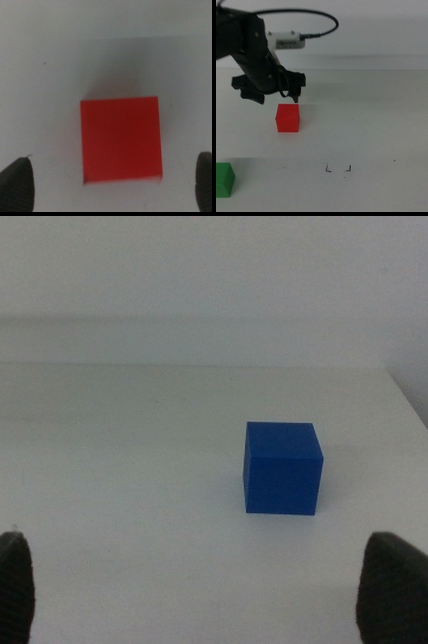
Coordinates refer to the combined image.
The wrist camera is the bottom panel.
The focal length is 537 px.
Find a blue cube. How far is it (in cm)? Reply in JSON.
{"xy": [283, 467], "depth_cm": 36.7}
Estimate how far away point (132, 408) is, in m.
0.545
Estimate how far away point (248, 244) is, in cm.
57.3
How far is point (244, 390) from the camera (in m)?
0.583
